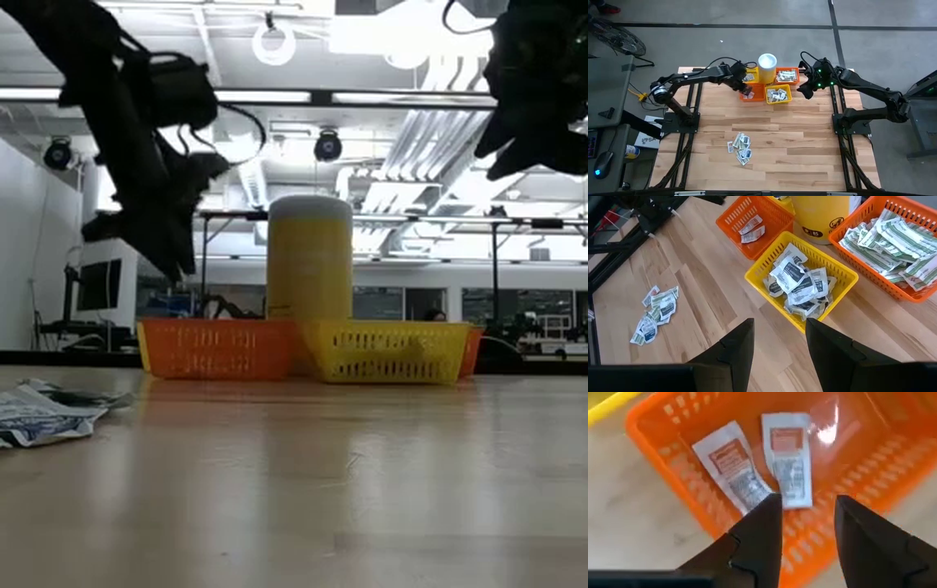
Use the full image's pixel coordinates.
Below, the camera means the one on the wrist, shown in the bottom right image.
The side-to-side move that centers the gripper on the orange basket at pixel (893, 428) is three inches to the right.
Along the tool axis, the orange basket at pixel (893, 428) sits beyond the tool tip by five inches.
